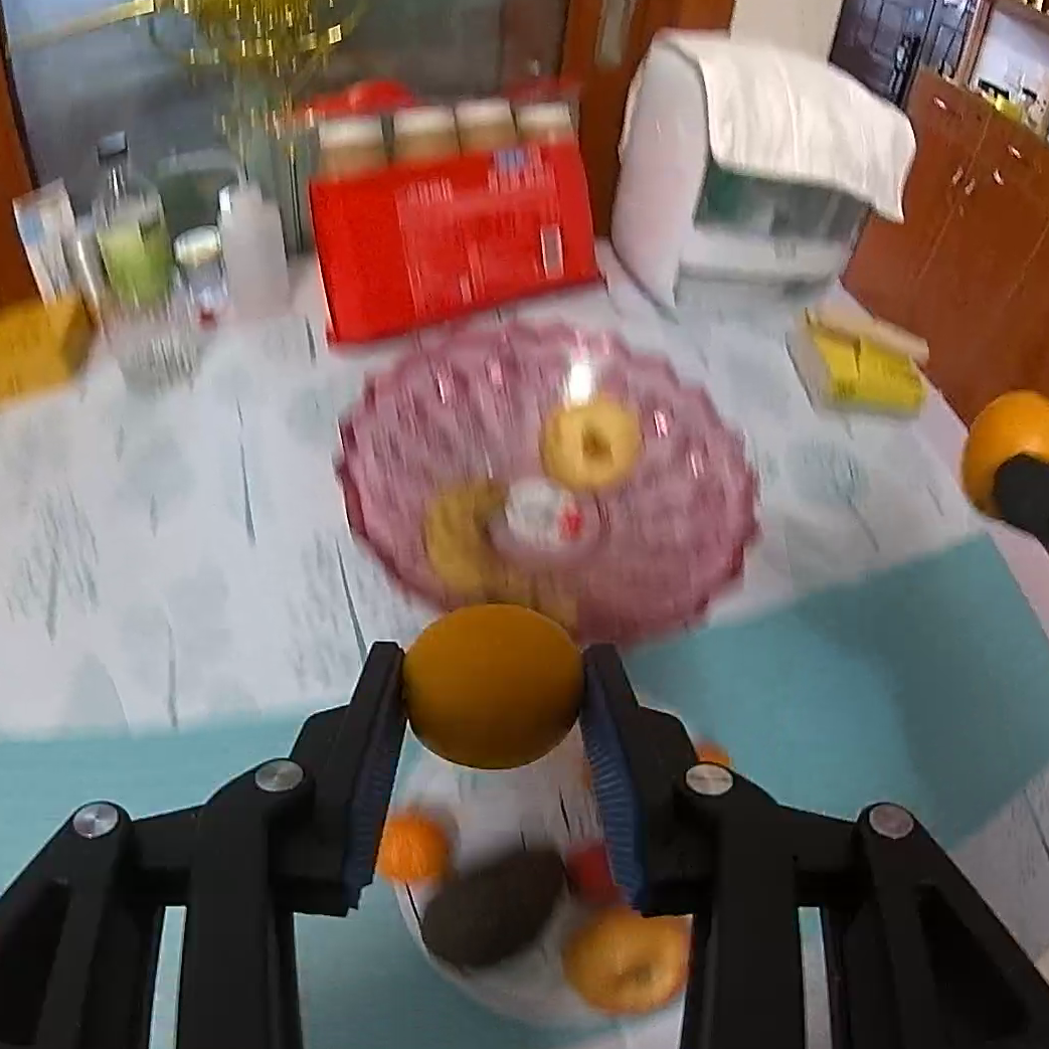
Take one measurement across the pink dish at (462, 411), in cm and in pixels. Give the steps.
True size ≈ 27.8 cm
Edge pixels: (340, 424), (757, 527)
Apparent size = √((757 − 340)² + (527 − 424)²) = 430 px
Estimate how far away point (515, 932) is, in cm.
24.0
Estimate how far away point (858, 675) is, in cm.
37.9
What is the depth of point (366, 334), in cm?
52.7
